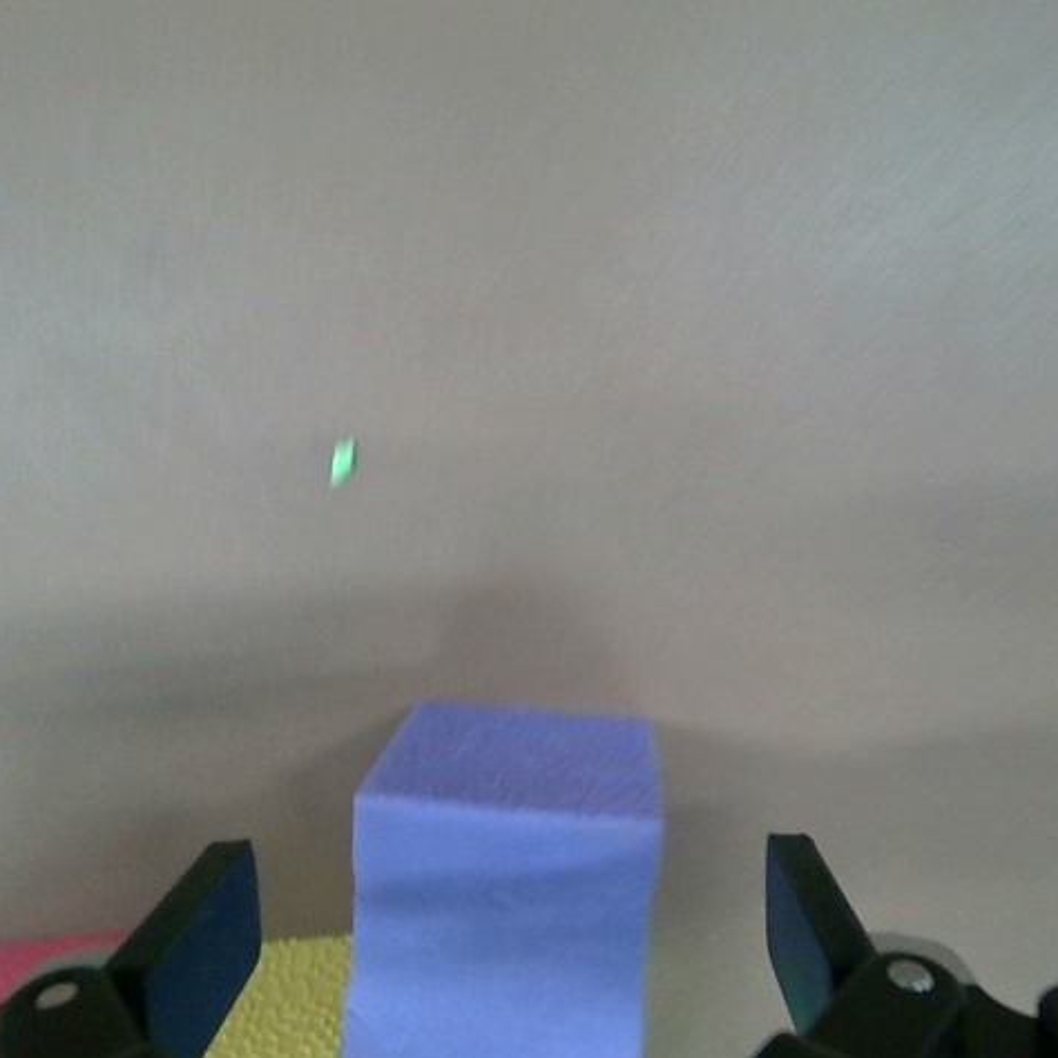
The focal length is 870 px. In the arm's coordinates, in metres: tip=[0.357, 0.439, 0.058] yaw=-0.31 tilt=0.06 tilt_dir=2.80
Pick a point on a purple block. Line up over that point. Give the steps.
Purple block: at (503, 858)
Where the gripper would land: (513, 853)
Offset right in the picture: about -0.002 m
Offset up in the picture: about -0.001 m
Picture right, in the arm's axes = (cos(yaw), sin(yaw)) = (cos(-0.31), sin(-0.31)) = (0.952, -0.305)
Picture up, in the arm's axes = (-sin(yaw), cos(yaw)) = (0.305, 0.952)
Move = offset right * picture right + offset up * picture up = -0.002 * (0.952, -0.305) + (-0.001) * (0.305, 0.952) = (-0.002, 0.000) m
Goal = tip + move = (0.357, 0.439) + (-0.002, 0.000) = (0.355, 0.439) m
Distance to move = sqrt((-0.002)^2 + 0.000^2) = 0.002 m
Already lined up (within 0.02 m)? 0.002 < 0.02, so yes
